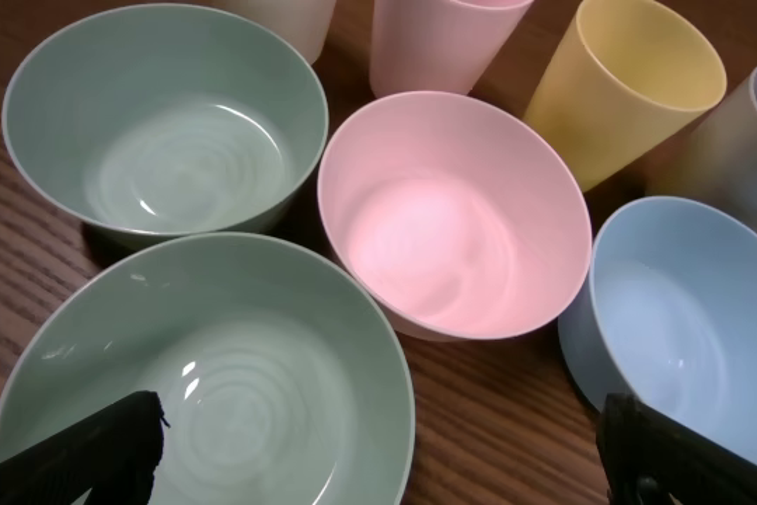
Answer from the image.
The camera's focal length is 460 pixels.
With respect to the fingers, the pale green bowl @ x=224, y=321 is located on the left.
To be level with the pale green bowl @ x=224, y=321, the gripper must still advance 8.8 cm.
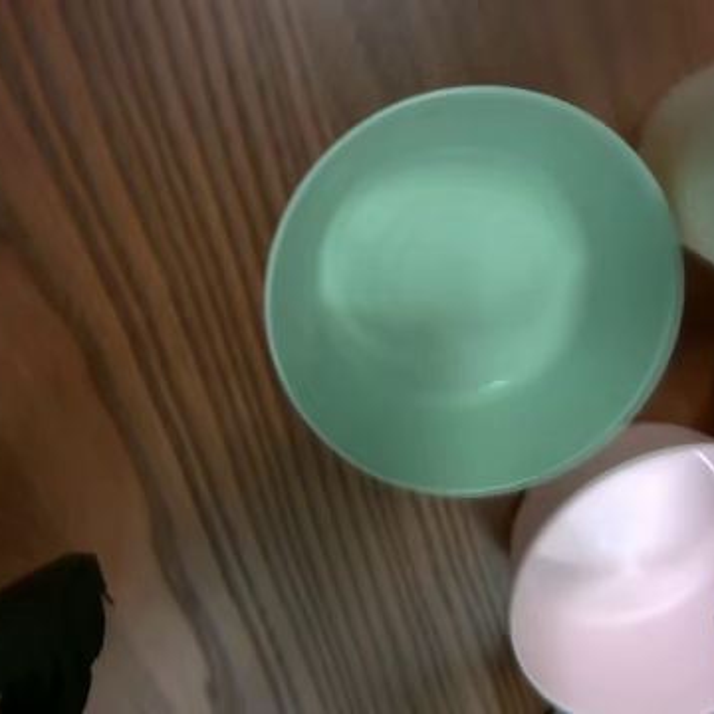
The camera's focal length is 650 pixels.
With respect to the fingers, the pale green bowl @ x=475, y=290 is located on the right.
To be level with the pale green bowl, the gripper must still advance 15.3 cm.
